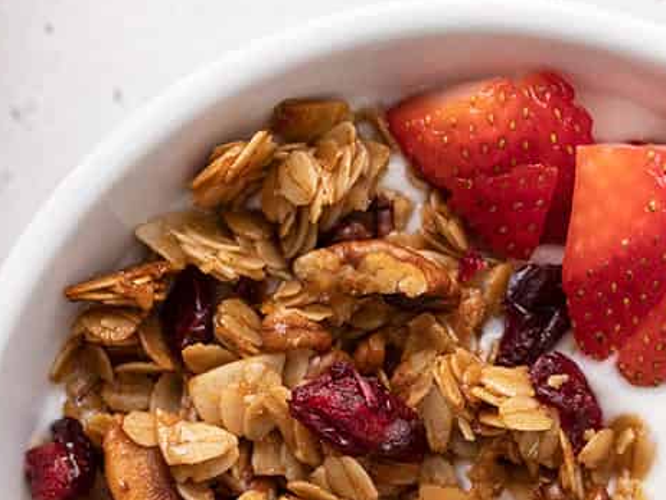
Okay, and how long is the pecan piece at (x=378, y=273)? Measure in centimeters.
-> 2.4 centimeters
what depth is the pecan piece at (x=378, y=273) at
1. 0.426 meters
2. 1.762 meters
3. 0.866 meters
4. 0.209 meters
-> 1.
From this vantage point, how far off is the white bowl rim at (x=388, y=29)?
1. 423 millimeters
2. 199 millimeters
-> 1.
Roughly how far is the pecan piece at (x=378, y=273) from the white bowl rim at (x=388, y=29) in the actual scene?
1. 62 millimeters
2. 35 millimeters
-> 2.
